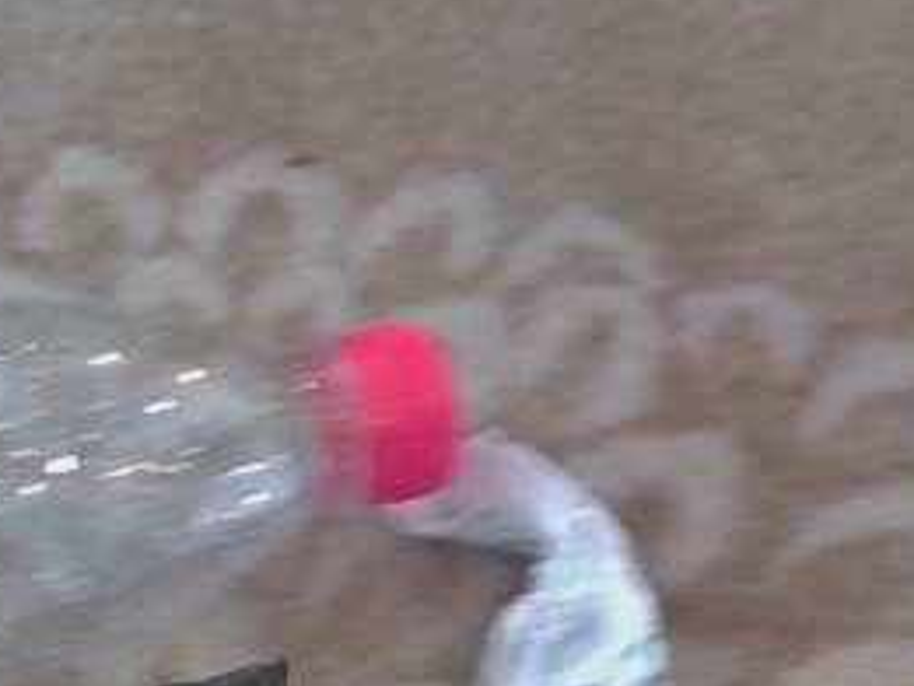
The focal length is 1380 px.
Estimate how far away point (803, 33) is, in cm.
47.3
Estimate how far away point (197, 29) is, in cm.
42.4
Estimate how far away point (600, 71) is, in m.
0.432
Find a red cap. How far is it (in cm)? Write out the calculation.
Pixel: (390, 383)
Opposite edges: (388, 327), (388, 502)
Size in pixels = 502 − 327 = 175 px
Real size ≈ 3.1 cm
Depth = focal length × real size ÷ size in pixels = 1380 × 3.1 ÷ 175 = 24.4 cm
